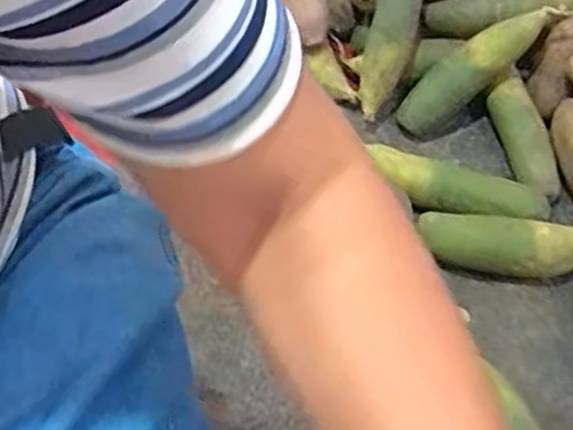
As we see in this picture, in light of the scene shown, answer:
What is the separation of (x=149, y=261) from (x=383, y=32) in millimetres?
562

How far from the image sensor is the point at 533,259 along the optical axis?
736 mm

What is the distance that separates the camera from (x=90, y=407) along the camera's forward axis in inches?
11.22

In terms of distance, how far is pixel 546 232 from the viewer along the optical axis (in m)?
0.74

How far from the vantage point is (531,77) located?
84.7cm

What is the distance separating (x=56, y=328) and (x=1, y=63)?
134 millimetres

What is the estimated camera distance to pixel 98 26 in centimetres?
19.1

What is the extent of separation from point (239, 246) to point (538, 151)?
2.072 ft

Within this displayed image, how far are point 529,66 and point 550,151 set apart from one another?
12.5cm

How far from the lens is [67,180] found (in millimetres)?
384

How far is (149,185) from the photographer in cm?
27.9

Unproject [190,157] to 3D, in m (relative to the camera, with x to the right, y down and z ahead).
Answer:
(-0.031, -0.019, 0.232)

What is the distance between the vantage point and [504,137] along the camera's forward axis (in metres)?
0.83

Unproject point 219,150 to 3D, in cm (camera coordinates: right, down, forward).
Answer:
(-2.1, -2.1, 23.0)

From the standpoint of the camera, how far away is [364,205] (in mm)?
253

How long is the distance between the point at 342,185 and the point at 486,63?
61.3 centimetres

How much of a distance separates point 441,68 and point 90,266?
58.8 centimetres

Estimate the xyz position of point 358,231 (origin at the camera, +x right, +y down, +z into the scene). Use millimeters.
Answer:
(24, 5, 247)
